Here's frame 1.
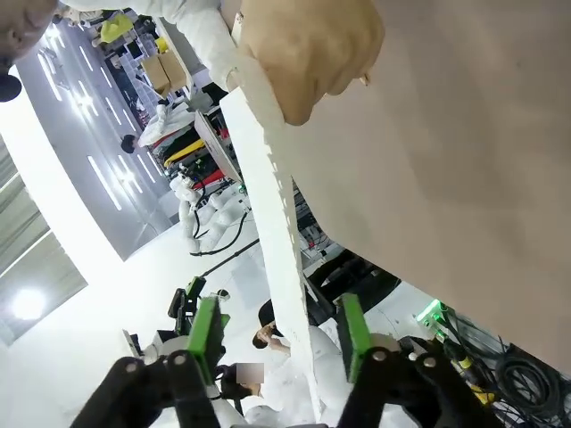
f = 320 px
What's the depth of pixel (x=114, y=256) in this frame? 11.0 ft
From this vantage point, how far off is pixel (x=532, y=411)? 1.6 ft
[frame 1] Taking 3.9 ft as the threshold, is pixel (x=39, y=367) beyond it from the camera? yes
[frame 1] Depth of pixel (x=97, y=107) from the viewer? 14.7 ft
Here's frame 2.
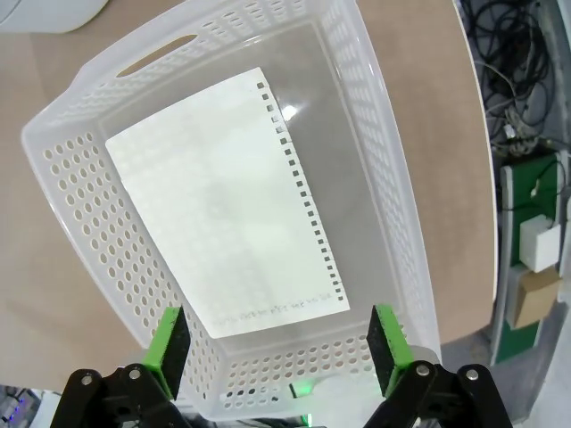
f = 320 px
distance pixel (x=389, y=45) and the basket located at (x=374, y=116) 0.3 ft
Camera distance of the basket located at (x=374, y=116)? 0.5 ft
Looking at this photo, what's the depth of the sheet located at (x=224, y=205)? 0.8 ft
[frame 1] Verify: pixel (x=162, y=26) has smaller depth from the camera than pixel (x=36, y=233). yes
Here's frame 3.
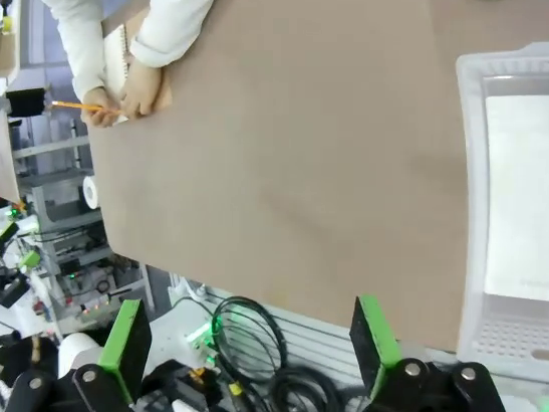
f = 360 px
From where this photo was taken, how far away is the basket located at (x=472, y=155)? 0.9 ft
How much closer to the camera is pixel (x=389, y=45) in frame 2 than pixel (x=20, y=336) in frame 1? 9.2 ft
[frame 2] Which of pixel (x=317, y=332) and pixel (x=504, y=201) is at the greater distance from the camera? pixel (x=504, y=201)
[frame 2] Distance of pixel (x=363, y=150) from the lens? 0.7 ft
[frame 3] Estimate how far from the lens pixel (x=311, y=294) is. 1.7 ft
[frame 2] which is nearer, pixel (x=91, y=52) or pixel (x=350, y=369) pixel (x=91, y=52)
